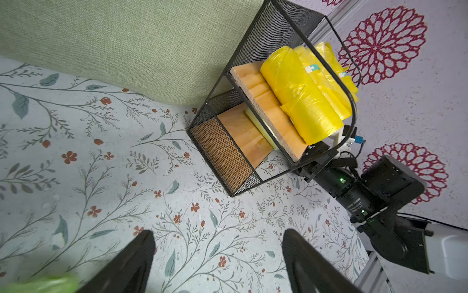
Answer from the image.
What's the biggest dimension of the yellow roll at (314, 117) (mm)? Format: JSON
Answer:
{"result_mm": 130}
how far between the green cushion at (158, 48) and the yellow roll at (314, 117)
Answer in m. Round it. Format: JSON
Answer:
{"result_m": 0.22}
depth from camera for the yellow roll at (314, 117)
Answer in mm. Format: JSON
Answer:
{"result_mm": 216}
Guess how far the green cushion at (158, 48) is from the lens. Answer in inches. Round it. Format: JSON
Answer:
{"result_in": 9}
